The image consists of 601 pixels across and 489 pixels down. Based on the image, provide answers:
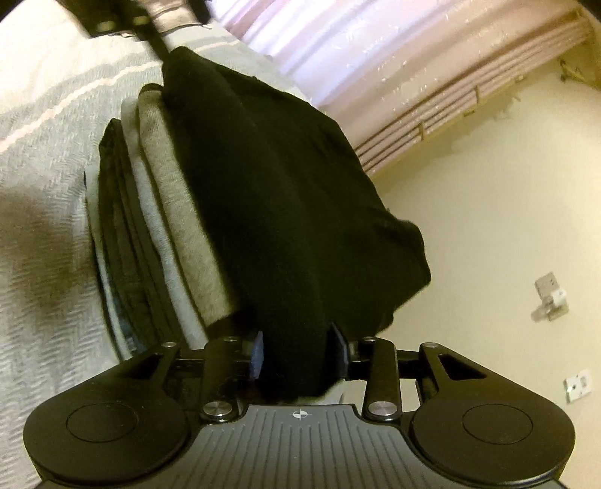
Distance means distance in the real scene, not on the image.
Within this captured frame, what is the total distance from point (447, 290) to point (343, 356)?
1.28 m

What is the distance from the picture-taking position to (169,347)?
3.34 inches

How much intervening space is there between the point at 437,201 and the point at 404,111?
64.0 cm

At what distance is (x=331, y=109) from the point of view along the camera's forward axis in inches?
65.44

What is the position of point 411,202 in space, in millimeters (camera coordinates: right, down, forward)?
(800, -387, 1794)

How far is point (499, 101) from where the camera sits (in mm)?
1326

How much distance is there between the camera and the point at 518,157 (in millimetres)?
1165

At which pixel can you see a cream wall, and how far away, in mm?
(488, 226), 1151 mm

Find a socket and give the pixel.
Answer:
[579,384]

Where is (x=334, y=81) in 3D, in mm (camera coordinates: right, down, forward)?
(245, -1123, 1502)

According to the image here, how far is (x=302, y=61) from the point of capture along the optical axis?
1420mm

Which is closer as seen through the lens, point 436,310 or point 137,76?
point 137,76

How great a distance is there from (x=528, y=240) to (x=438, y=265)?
498 mm

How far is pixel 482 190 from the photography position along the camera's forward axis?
1.29 m

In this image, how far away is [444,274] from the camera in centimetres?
123.3

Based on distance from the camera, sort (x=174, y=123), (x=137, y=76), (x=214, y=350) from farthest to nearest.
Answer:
1. (x=137, y=76)
2. (x=174, y=123)
3. (x=214, y=350)

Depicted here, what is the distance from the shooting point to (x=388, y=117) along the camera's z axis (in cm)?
161.7

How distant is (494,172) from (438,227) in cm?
51.0

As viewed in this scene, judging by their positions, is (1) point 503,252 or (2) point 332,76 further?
(2) point 332,76

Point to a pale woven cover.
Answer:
(45,151)

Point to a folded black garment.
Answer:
(286, 196)
